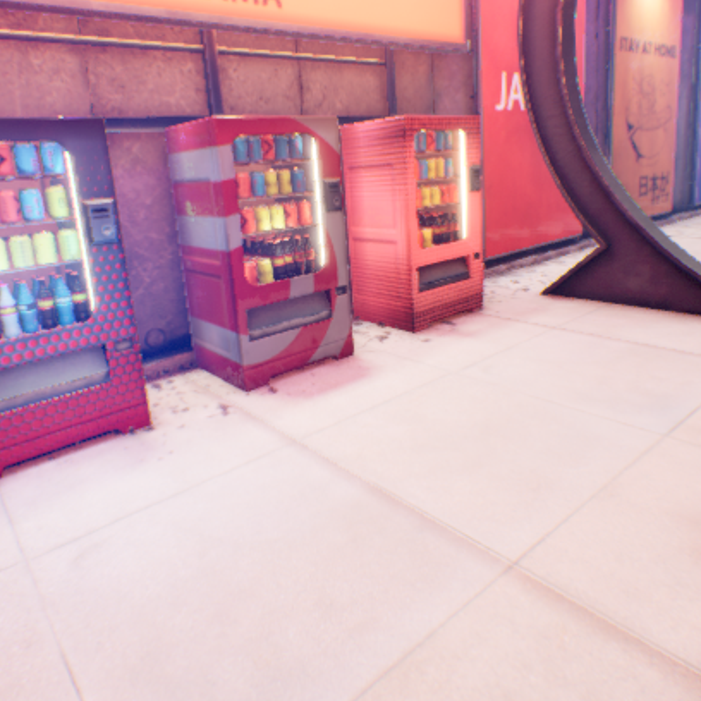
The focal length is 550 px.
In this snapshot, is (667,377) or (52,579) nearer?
(52,579)

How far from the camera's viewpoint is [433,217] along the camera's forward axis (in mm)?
5429

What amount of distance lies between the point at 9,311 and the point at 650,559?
3540 mm

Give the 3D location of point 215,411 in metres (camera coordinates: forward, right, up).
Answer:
(3.99, -0.97, -0.41)

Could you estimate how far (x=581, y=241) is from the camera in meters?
9.16

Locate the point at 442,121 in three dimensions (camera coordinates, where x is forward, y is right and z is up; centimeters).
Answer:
(507, 88, 222)

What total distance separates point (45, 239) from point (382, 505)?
250 cm

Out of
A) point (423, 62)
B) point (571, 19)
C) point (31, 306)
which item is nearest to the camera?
point (31, 306)

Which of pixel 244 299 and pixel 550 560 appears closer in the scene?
pixel 550 560

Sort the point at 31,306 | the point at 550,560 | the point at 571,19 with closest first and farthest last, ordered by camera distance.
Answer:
the point at 550,560
the point at 31,306
the point at 571,19

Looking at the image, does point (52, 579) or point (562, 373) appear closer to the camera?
point (52, 579)

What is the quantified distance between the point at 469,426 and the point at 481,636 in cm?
157

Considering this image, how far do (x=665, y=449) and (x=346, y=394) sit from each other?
202cm

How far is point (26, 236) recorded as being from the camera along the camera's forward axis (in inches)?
126

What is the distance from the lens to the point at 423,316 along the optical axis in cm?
546

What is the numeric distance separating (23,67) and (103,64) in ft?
1.90

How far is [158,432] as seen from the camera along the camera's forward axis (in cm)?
373

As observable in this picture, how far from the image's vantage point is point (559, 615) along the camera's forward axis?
84.3 inches

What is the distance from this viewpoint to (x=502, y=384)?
412 centimetres

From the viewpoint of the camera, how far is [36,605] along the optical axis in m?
2.33

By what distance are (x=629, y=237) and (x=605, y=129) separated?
4.61 metres

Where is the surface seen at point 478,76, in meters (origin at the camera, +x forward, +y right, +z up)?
(6.65, 1.62, 3.50)

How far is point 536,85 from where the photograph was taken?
580 cm
